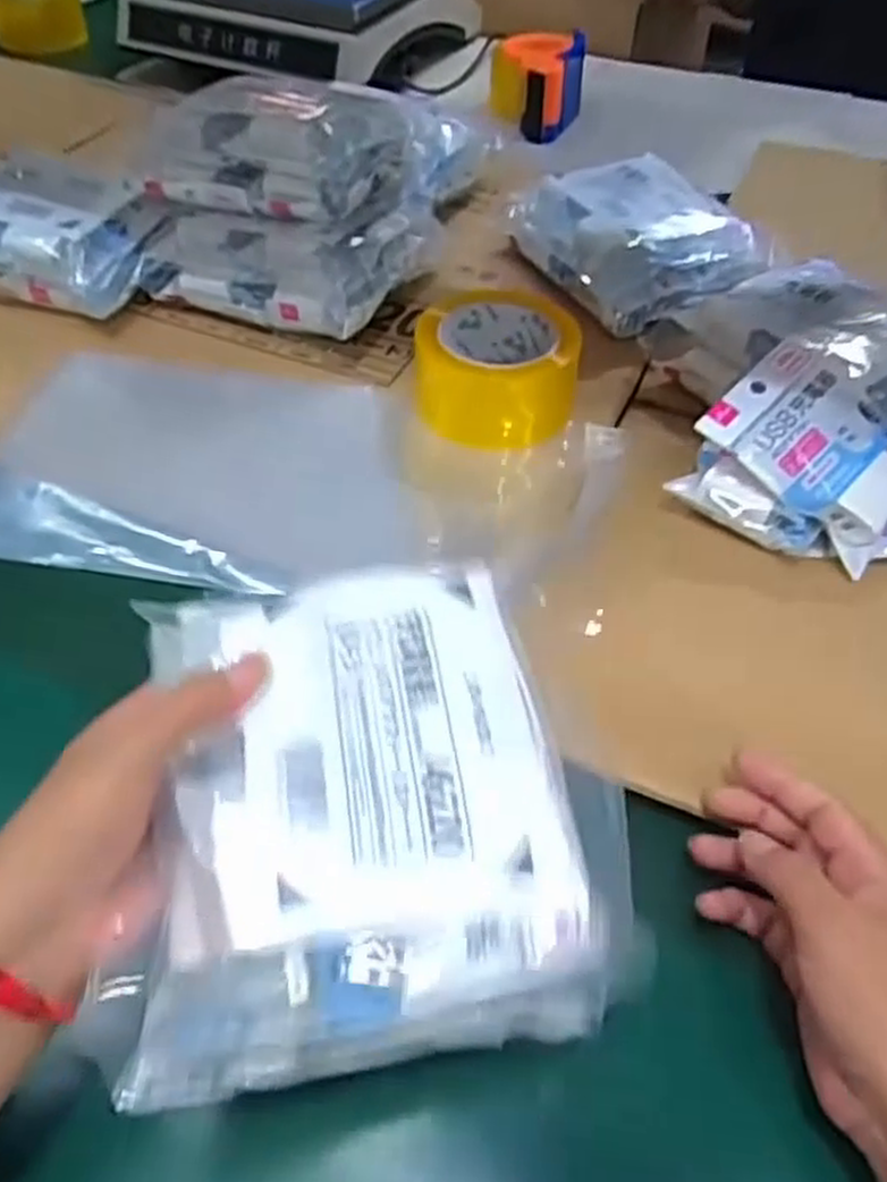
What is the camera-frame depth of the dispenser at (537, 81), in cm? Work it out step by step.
Edge pixels: (537, 32), (537, 144)
Real span across the line of sight: about 12.4 cm
Apparent span = 144 - 32 = 112 px
Focal length: about 870 px
Depth = focal length * real span / apparent span = 870 * 12.4 / 112 = 96.3 cm
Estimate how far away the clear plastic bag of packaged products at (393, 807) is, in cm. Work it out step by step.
Edge pixels: (91, 984), (627, 980)
Real span across the line of sight: about 20.0 cm
Apparent span = sqrt((627 - 91)^2 + (984 - 980)^2) = 536 px
Depth = focal length * real span / apparent span = 870 * 20.0 / 536 = 32.5 cm
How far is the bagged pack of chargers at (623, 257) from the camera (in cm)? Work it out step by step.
Edge pixels: (512, 213), (768, 265)
Real span across the line of sight: about 21.1 cm
Apparent span = sqrt((768 - 512)^2 + (265 - 213)^2) = 261 px
Depth = focal length * real span / apparent span = 870 * 21.1 / 261 = 70.3 cm
